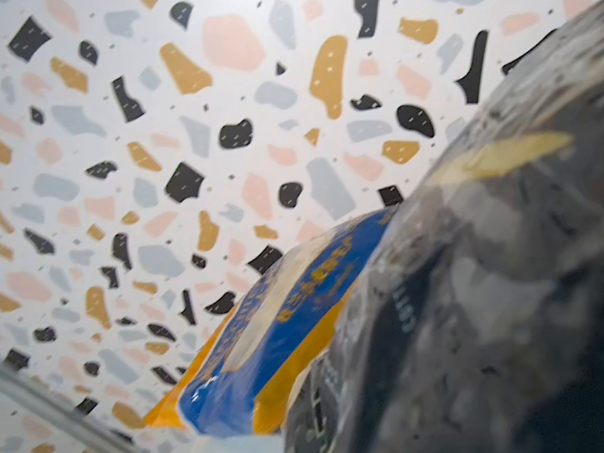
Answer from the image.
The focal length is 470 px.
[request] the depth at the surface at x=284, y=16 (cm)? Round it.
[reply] Its depth is about 47 centimeters.
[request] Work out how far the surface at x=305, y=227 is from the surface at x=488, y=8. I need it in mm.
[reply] Best guess: 304 millimeters.
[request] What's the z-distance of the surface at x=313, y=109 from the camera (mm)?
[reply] It's about 501 millimeters away.
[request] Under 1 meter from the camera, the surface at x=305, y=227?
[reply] Yes
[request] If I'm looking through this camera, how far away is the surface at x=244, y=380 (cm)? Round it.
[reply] 29 centimeters.
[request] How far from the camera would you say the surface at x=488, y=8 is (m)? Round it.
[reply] The camera is 0.38 meters from the surface at x=488, y=8.
